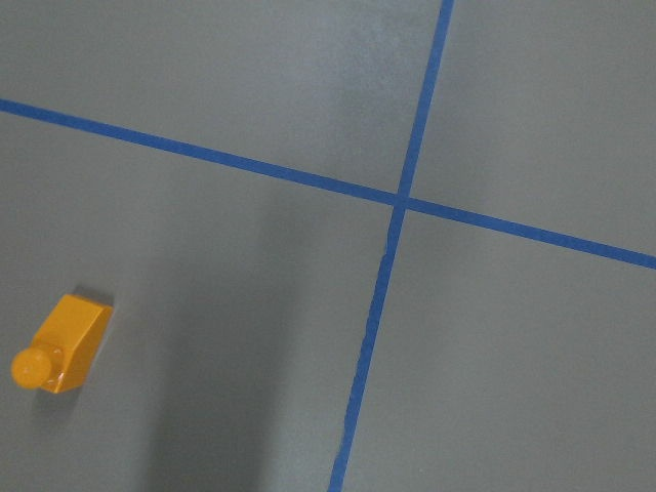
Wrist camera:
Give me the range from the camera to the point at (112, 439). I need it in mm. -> roughly 357 mm
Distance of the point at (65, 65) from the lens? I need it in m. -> roughly 0.392 m
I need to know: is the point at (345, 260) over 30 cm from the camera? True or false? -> true
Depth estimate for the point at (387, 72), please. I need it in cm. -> roughly 40.0 cm
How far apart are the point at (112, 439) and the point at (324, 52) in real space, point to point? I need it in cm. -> roughly 35.1 cm
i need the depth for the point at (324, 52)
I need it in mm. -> roughly 401 mm
